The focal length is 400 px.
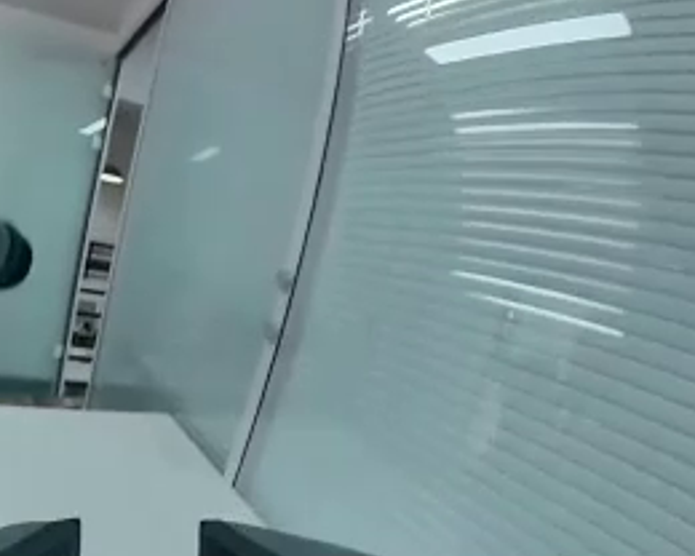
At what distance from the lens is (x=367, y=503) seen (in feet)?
1.818

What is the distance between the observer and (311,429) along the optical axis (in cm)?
64.7

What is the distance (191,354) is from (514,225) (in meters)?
0.738

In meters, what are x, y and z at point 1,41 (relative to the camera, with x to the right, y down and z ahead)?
(-1.868, -1.579, 1.690)

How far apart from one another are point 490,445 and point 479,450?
0.014 metres

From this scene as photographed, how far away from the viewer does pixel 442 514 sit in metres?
0.490

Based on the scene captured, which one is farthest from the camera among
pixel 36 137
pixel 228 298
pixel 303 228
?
pixel 36 137

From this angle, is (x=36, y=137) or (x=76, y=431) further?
(x=36, y=137)

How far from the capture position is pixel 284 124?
84.2cm

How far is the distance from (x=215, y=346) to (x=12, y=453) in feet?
1.608

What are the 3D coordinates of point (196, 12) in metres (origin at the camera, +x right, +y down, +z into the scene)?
(-0.454, -0.995, 1.318)

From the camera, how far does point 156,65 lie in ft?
5.042

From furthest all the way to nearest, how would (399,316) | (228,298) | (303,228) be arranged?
(228,298) → (303,228) → (399,316)

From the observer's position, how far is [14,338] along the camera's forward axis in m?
1.879

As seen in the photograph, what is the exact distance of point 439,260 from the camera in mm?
583

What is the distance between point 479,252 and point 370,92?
1.123ft

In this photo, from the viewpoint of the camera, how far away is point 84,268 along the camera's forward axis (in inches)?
85.12

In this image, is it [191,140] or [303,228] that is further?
[191,140]

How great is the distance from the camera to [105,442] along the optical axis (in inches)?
25.34

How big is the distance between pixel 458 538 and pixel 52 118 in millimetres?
2721

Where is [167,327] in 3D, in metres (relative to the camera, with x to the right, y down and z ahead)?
(-0.487, 0.133, 1.043)

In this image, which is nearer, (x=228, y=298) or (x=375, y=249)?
(x=375, y=249)

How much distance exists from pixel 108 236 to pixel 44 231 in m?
0.419
